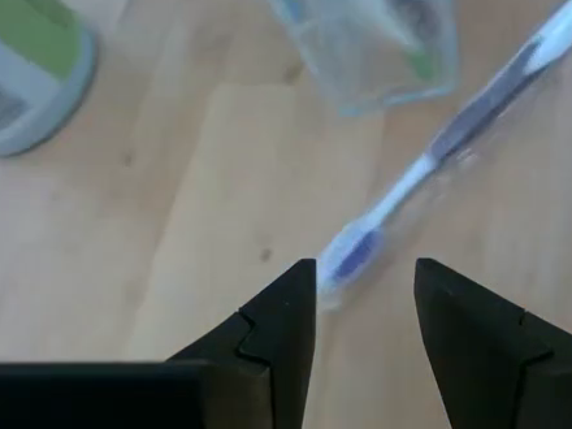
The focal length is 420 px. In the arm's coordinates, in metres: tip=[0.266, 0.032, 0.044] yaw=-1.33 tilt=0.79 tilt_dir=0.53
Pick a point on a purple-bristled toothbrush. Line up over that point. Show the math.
Purple-bristled toothbrush: at (354, 248)
Where the gripper would land: (390, 304)
Offset right in the image ≈ -0.013 m
Offset up in the image ≈ 0.022 m
Image right, in the arm's axes = (cos(yaw), sin(yaw)) = (cos(-1.33), sin(-1.33)) = (0.238, -0.971)
Image up, in the arm's axes = (-sin(yaw), cos(yaw)) = (0.971, 0.238)
Move = offset right × image right + offset up × image up = -0.013 × (0.238, -0.971) + 0.022 × (0.971, 0.238) = (0.018, 0.018) m
New position = tip + move = (0.266, 0.032) + (0.018, 0.018) = (0.284, 0.050) m
Distance to move = √(0.018² + 0.018²) = 0.025 m
Already lined up (within 0.02 m)? 0.025 ≥ 0.02, so no
